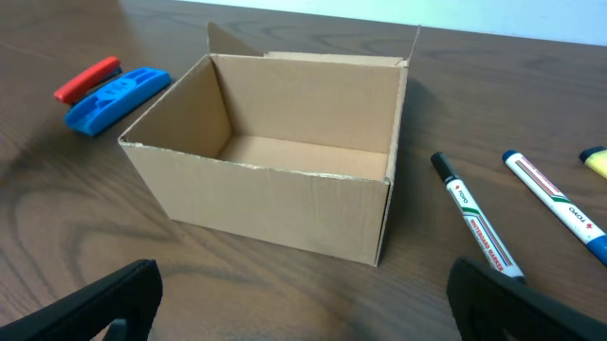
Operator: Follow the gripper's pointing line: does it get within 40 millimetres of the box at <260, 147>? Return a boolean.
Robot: False
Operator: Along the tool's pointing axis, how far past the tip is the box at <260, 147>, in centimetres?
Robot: 25
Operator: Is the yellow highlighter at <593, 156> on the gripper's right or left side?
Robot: right
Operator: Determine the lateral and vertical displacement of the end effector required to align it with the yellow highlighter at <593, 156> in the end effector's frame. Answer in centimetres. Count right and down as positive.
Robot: [27, 4]
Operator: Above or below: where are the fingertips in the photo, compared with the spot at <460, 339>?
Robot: Above
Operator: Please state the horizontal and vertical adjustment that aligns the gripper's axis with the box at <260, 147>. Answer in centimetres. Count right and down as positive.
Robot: [-5, 5]
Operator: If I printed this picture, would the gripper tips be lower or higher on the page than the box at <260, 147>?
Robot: Lower
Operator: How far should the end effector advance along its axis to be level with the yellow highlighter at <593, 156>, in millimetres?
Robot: 191
